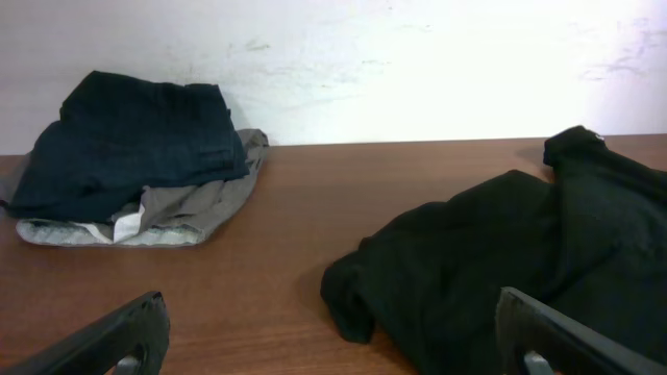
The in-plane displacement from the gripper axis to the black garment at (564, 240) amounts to 9.3 inches to the right and 5.0 inches down.
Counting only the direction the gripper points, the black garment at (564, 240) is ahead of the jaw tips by 8.5 inches.
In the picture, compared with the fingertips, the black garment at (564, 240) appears higher.
